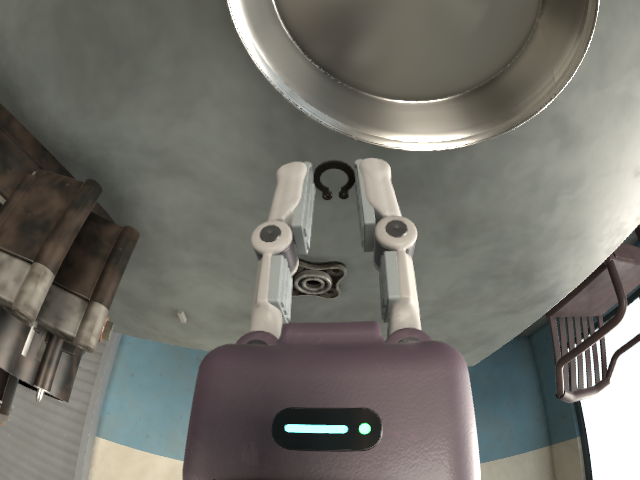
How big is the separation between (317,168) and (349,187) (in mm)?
16

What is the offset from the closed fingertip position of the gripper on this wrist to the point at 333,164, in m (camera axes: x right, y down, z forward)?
(0.000, -0.011, 0.000)

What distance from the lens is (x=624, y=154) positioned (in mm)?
165

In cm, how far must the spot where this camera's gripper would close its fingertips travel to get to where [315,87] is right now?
5.3

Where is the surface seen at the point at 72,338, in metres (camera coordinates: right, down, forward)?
(-0.154, 0.061, 0.153)

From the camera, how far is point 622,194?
194 millimetres

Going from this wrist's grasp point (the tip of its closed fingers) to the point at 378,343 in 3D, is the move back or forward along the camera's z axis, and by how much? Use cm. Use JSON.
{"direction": "back", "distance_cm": 5.6}

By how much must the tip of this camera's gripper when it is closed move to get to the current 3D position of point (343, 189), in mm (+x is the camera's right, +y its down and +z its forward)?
(4, -3, 9)

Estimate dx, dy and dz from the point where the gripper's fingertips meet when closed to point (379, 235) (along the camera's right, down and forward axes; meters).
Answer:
(0.012, 0.016, -0.026)

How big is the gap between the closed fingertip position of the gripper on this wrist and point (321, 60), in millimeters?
70

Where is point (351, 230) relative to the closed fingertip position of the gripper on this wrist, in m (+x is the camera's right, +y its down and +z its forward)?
(0.019, 0.010, 0.126)

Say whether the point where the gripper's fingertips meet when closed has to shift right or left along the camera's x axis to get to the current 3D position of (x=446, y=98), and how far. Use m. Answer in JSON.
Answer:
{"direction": "right", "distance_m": 0.060}

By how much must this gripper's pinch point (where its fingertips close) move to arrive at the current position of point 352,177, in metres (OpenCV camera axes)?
(0.007, -0.007, 0.004)

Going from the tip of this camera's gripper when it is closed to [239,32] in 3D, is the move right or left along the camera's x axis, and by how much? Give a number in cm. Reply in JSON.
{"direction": "left", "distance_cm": 3.5}

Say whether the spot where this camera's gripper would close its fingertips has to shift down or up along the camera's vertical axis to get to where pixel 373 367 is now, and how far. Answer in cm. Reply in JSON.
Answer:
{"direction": "down", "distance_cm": 4.0}

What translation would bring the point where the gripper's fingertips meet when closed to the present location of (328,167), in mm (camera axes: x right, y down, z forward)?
(-2, -10, 1)

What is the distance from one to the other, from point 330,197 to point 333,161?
18 millimetres

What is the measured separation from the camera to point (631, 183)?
0.604 feet

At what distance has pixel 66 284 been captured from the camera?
0.16 metres

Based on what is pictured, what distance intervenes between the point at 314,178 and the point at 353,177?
0.050 ft
